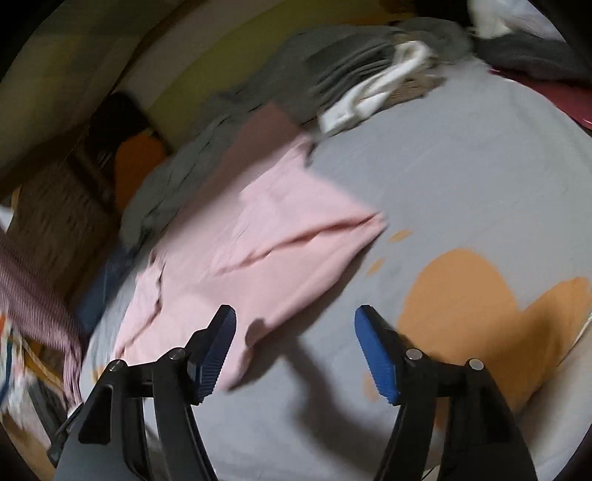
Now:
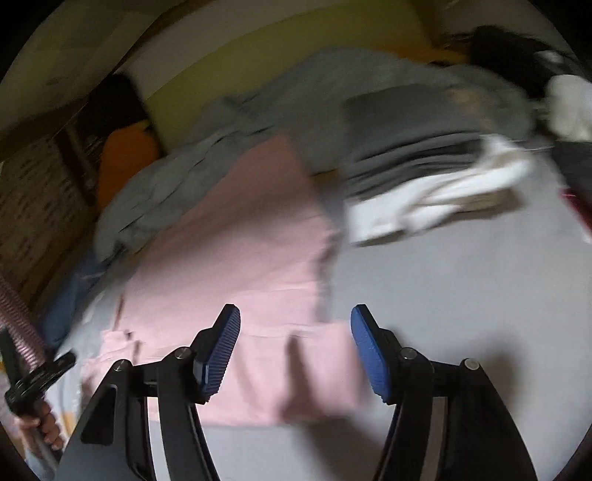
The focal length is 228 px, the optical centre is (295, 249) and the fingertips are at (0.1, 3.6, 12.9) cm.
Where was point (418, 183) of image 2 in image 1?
[358, 86]
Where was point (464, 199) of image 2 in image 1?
[392, 86]
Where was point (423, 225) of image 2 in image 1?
[370, 110]
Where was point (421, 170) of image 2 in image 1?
[357, 77]
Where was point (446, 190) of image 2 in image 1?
[377, 83]
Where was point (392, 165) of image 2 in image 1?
[337, 80]
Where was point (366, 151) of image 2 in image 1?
[319, 78]
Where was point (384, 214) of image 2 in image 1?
[341, 109]
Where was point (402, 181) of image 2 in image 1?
[348, 89]
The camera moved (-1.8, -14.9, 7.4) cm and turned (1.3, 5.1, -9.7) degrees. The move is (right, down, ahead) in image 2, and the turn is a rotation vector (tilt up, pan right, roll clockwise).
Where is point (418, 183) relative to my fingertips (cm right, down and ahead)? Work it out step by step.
Match in image 1: (358, 86)
Lens distortion: too large to triangulate
Depth ~ 19.7 cm
Right of the camera ~ 12.4 cm
Down from the camera ~ -6.6 cm
From the fingertips = (right, down, depth) - fingertips = (12.4, -6.6, 19.7) - (0.1, 3.6, 12.9) = (12.3, -10.2, 6.8) cm
Between the fingers? no
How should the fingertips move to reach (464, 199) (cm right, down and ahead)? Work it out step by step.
Match in image 1: (392, 86)
Lens distortion: too large to triangulate
Depth ~ 17.6 cm
Right of the camera ~ 16.9 cm
Down from the camera ~ -4.9 cm
From the fingertips = (right, down, depth) - fingertips = (16.9, -4.9, 17.6) - (0.1, 3.6, 12.9) = (16.8, -8.5, 4.7) cm
Between the fingers? no
